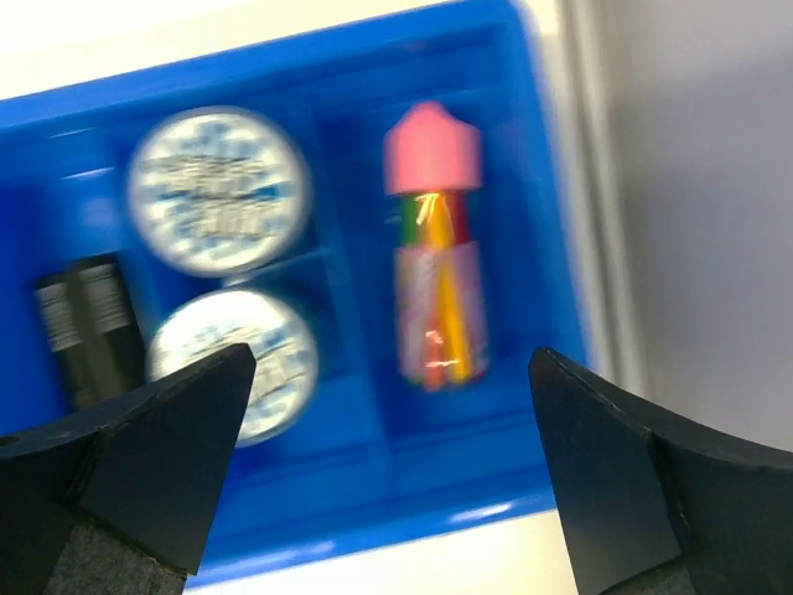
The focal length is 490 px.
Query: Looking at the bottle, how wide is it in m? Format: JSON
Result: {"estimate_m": 0.037}
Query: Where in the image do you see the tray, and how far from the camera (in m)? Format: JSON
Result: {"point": [409, 477], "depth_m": 0.228}
